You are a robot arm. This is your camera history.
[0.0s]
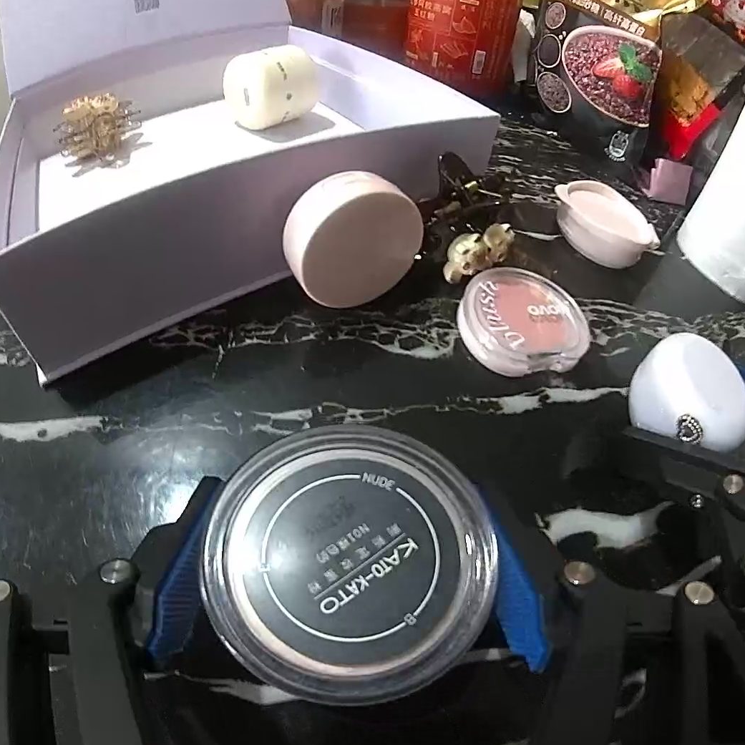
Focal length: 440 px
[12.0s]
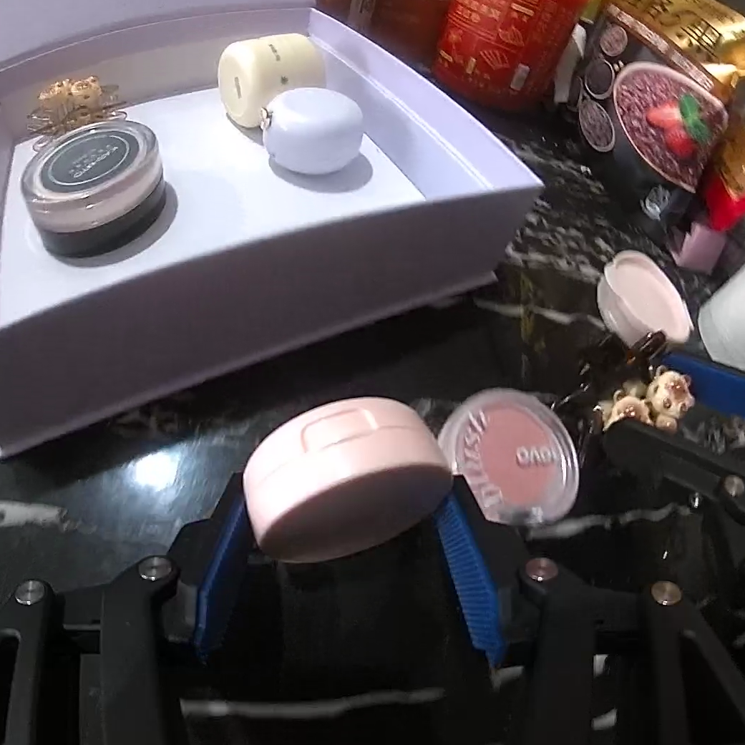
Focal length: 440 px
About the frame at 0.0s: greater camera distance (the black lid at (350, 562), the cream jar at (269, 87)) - the cream jar
